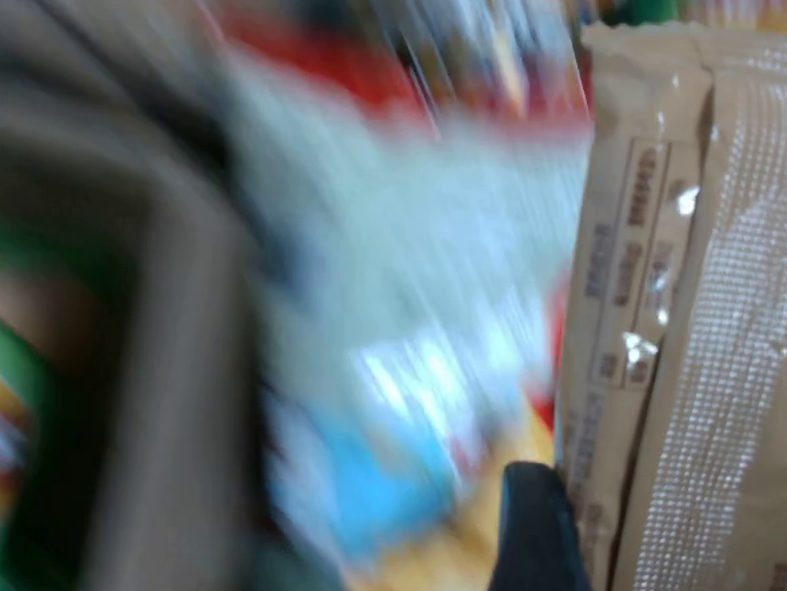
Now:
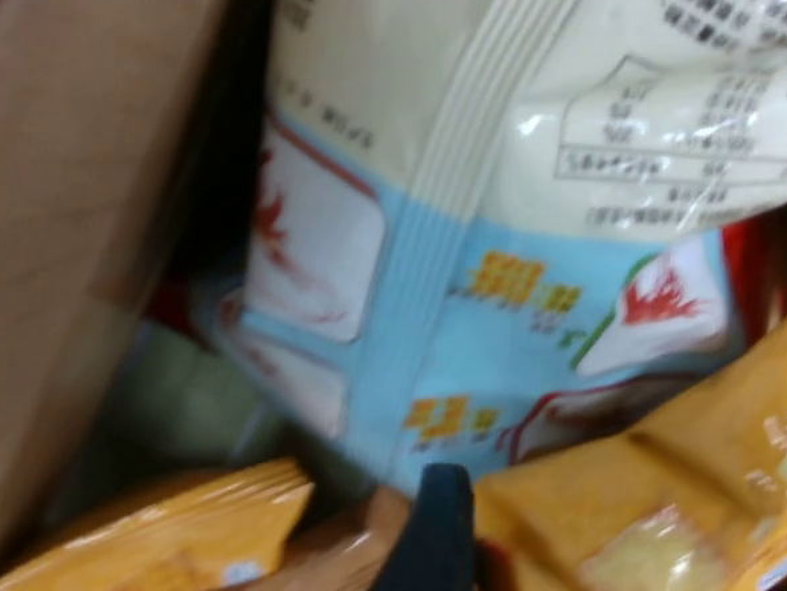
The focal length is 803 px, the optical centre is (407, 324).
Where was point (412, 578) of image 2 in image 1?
on the gripper
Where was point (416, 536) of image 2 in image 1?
on the gripper
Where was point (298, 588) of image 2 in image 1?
out of view
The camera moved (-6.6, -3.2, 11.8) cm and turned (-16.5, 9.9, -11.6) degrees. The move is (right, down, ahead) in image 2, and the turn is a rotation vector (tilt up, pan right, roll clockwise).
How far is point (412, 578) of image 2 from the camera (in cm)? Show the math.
Same point in image 1: it moves with the camera, so can't triangulate
Depth ~ 8.1 cm
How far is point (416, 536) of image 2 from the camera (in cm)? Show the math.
Same point in image 1: it moves with the camera, so can't triangulate
Depth ~ 8.9 cm
